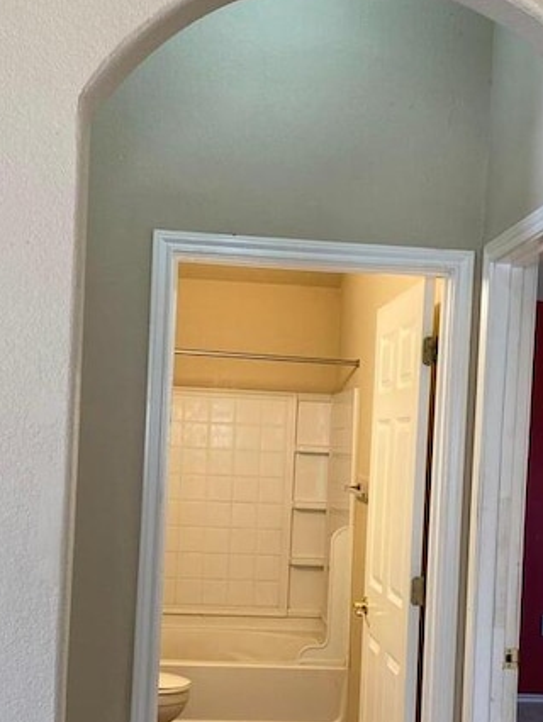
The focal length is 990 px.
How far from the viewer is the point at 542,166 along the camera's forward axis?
2445 mm

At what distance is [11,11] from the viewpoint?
68.7 inches

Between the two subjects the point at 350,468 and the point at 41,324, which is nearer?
the point at 41,324

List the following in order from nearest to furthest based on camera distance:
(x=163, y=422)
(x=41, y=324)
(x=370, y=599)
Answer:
(x=41, y=324) → (x=163, y=422) → (x=370, y=599)

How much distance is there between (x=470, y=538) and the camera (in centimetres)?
273

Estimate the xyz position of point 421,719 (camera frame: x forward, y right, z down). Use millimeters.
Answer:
(2848, 448, 1069)

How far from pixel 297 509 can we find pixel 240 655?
2.97ft

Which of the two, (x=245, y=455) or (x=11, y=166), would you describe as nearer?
(x=11, y=166)

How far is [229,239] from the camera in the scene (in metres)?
2.81

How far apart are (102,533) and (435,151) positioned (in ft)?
4.69

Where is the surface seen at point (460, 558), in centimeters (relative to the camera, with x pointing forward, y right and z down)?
(278, 54, 57)

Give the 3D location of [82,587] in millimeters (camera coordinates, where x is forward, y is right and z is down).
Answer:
(2710, -524, 628)

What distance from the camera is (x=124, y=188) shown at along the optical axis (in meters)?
2.82

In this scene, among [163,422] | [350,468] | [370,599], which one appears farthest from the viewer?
[350,468]

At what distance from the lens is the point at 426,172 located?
2.90 metres

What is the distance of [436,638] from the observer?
2765 mm

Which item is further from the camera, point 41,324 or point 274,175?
point 274,175

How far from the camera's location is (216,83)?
287 cm

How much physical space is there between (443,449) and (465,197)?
2.38ft

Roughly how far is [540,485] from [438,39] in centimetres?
357

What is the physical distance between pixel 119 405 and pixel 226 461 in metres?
3.04

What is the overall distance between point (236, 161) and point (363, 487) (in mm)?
2068

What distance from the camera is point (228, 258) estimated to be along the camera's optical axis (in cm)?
282
